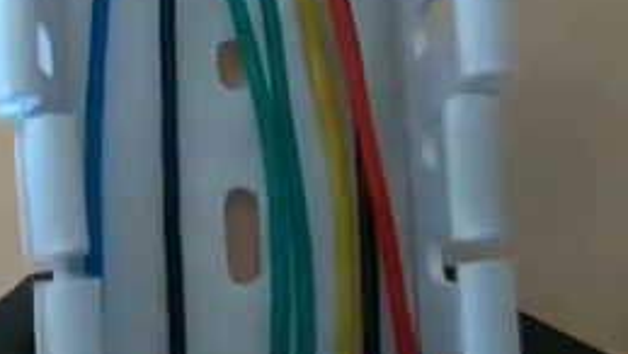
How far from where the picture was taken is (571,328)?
0.12m

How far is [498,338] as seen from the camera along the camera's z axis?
3.21 inches

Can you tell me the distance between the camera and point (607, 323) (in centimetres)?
11.7

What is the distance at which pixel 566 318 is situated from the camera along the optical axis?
0.12 meters

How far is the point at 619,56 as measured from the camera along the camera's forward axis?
4.79 inches

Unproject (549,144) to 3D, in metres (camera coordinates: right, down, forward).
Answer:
(0.033, -0.005, 0.120)

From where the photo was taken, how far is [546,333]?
3.59 inches

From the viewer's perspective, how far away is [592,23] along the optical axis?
12.2 cm

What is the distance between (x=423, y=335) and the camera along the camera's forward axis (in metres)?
0.10

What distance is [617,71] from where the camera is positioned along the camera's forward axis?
122 millimetres
